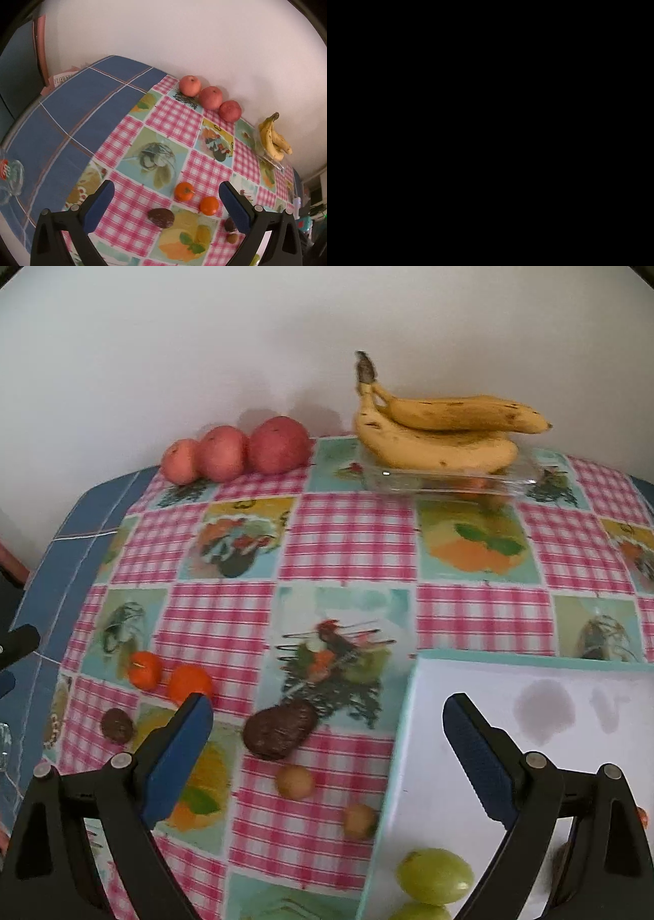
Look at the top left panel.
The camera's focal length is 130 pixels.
Has the spot at (135, 214) got more than 20 inches of space between it and the camera? Reply YES or NO.
Answer: NO
I'd like the distance from the camera to the spot at (248, 77).
Answer: 12.3 inches
What is the depth value of the spot at (249, 162)?
Answer: 12.4 inches
what depth is the spot at (160, 65) at
Answer: 16.1 inches
Of the spot at (135, 215) and the spot at (161, 48), which lies nearer to the camera?
Answer: The spot at (135, 215)
Let me know the depth of the spot at (78, 141).
Answer: 8.5 inches
How far do you reckon the spot at (135, 214) is from the spot at (161, 48)?
Answer: 19.5 inches
